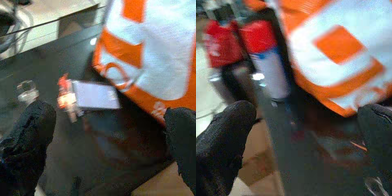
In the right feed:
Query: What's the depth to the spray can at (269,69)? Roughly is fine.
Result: 40cm.
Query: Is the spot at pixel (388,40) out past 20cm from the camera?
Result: yep
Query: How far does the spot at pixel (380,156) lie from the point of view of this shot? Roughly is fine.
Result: It's about 8cm away.
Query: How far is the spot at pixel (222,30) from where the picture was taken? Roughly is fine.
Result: 90cm or so.
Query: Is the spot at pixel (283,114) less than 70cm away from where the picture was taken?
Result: yep
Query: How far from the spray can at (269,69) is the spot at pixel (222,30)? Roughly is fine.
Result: Roughly 67cm in a straight line.
